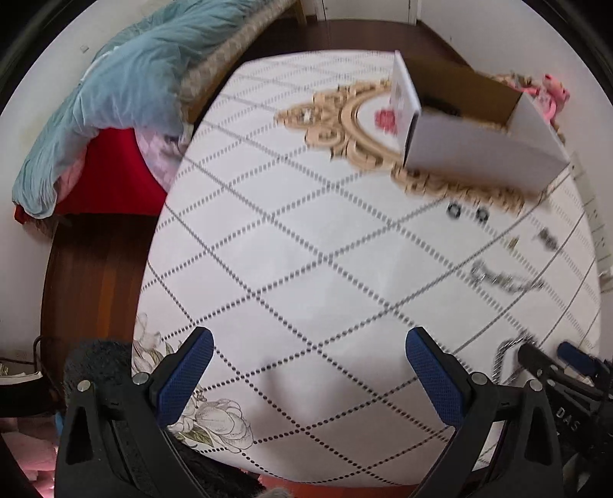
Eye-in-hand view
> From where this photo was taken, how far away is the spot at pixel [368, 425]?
14.0 cm
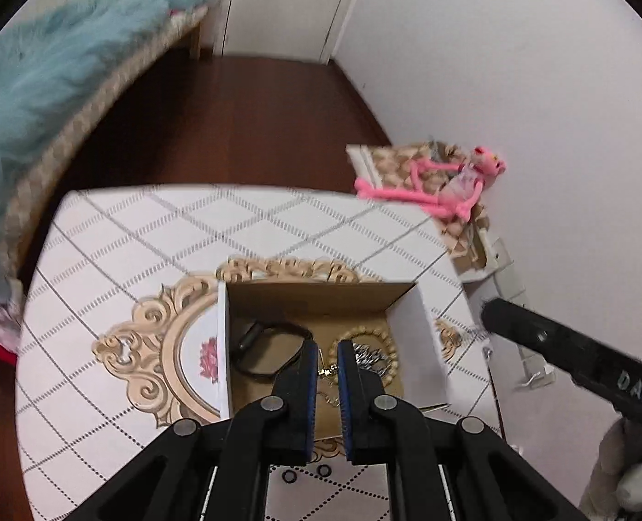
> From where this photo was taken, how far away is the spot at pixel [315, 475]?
20.0 cm
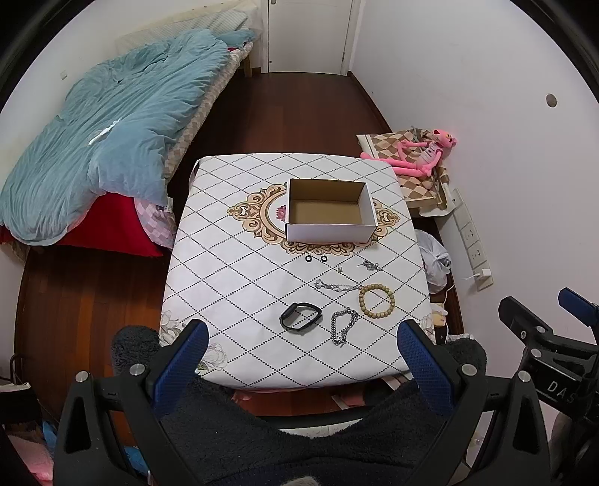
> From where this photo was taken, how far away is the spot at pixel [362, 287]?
45.1 cm
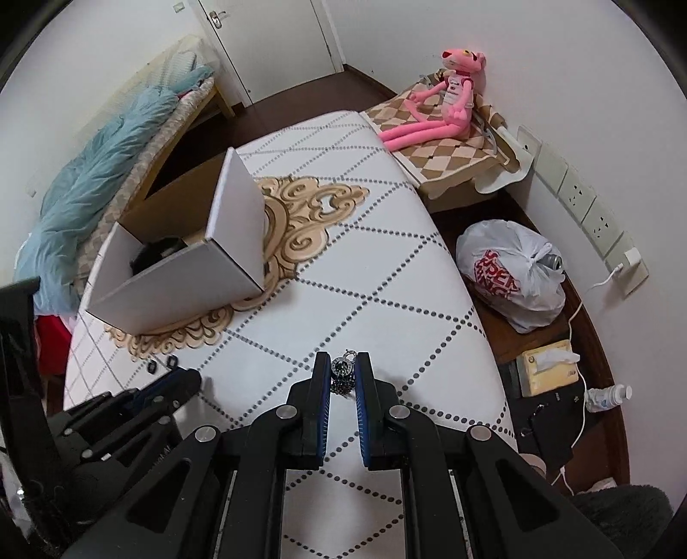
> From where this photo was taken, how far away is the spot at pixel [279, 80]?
169.3 cm
